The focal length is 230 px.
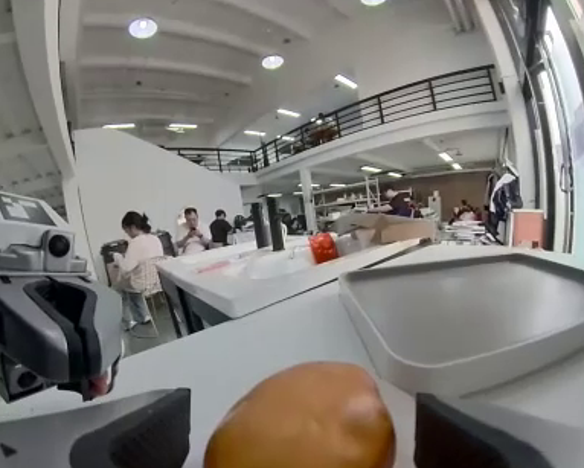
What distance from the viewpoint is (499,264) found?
1.165 feet

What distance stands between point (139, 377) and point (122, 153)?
215.73 inches

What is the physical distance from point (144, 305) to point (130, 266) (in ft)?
2.021

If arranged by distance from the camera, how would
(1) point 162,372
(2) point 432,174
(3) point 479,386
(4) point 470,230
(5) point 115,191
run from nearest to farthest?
(3) point 479,386 → (1) point 162,372 → (4) point 470,230 → (5) point 115,191 → (2) point 432,174

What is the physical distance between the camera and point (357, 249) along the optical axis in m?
0.766

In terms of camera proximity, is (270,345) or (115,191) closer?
(270,345)

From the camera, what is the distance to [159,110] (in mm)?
6168

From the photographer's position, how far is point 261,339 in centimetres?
25.4

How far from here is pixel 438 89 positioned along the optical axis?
458.4 cm

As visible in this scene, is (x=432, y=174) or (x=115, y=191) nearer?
(x=115, y=191)

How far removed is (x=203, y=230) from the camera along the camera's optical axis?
10.730 feet

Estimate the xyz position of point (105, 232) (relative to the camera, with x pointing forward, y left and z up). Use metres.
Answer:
(3.609, 3.411, 0.163)

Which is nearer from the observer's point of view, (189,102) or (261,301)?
(261,301)

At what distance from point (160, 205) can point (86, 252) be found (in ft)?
5.923

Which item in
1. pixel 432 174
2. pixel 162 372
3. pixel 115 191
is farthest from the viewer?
pixel 432 174

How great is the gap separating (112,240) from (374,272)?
4.784m

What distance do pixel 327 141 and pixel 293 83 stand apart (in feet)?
6.081

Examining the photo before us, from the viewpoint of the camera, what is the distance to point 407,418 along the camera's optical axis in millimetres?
106

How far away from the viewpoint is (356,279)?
366 millimetres

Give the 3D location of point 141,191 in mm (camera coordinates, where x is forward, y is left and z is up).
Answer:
(4317, 3081, 977)

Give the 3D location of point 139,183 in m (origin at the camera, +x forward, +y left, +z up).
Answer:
(4.317, 3.119, 1.141)

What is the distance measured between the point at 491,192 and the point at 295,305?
445.6 cm

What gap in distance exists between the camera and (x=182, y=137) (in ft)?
23.325
